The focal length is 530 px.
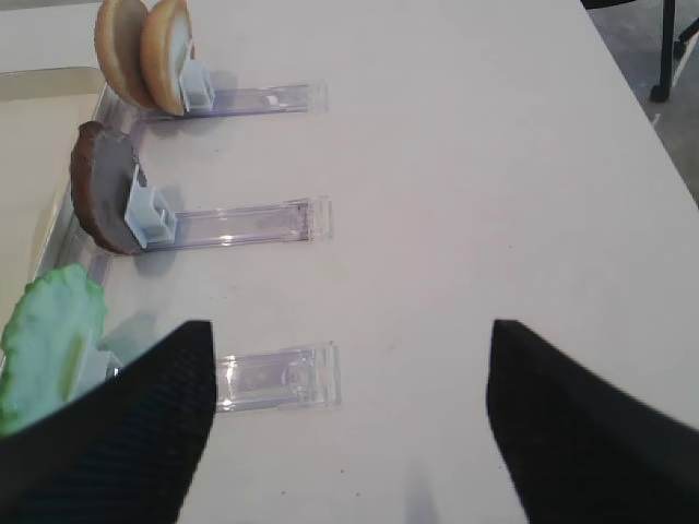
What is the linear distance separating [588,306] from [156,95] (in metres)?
0.365

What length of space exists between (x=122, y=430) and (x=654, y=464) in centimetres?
7.1

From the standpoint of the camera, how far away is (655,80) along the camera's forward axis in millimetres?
1625

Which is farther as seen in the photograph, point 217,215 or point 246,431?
point 217,215

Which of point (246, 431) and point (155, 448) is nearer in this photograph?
point (155, 448)

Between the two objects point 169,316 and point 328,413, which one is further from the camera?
point 169,316

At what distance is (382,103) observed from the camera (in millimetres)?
489

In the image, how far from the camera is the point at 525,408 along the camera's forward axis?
9.9 cm

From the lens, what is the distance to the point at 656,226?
1.271 feet

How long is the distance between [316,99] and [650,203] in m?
0.292

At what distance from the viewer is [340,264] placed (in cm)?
38.3

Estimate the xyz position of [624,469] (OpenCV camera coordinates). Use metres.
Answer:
(0.034, 0.028, 0.066)

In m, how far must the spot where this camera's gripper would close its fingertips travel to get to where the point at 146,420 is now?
0.049

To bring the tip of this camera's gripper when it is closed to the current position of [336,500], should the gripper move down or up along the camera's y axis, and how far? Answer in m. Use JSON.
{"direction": "down", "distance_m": 0.114}

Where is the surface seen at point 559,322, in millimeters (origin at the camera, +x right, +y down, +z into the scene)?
(134, 50, 347)

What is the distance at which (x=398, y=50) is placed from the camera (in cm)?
53.6

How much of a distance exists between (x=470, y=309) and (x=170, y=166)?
0.276 m

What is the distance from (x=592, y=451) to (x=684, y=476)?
1.5 cm

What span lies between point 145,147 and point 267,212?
0.140m

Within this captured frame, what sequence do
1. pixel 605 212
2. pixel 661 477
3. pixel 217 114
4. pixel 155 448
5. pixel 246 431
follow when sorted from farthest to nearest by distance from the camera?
1. pixel 217 114
2. pixel 605 212
3. pixel 246 431
4. pixel 155 448
5. pixel 661 477

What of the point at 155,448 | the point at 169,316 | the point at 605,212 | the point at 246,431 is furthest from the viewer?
the point at 605,212

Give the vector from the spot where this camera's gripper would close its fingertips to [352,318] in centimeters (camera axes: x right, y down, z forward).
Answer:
(0.0, 2.4, 23.5)

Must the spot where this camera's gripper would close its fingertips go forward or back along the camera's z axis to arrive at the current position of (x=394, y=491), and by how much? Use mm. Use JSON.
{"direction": "forward", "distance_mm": 170}

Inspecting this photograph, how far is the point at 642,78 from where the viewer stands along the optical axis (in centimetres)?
163.4

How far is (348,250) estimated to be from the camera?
0.390 m

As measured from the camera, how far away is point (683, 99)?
157.0 cm

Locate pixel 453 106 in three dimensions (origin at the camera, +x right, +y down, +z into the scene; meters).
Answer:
(0.091, -0.125, 0.480)
